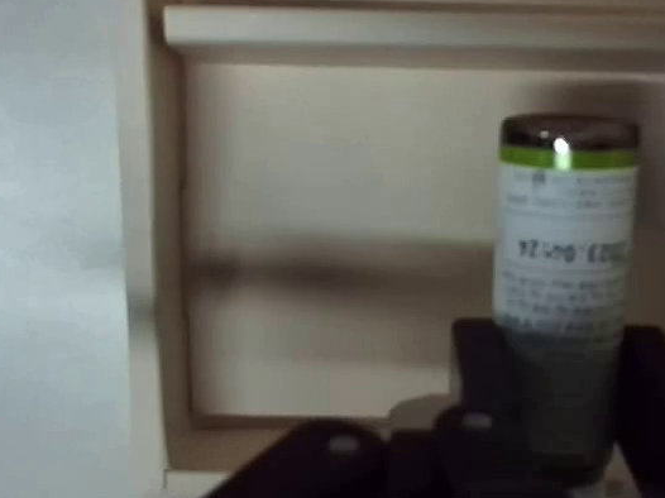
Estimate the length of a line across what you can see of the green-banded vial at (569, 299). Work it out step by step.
Real size ≈ 2.3 cm
Opposite edges: (492, 295), (625, 302)
Size in pixels = sqrt((625 - 492)^2 + (302 - 295)^2) = 133 px
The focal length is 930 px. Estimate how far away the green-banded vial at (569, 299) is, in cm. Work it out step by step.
Distance = focal length * real size / size in pixels = 930 * 2.3 / 133 = 16.1 cm
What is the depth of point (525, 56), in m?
0.19
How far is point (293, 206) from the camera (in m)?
0.20
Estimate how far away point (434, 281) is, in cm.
20.3
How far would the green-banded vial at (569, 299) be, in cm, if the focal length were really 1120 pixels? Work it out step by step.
Distance = focal length * real size / size in pixels = 1120 * 2.3 / 133 = 19.4 cm
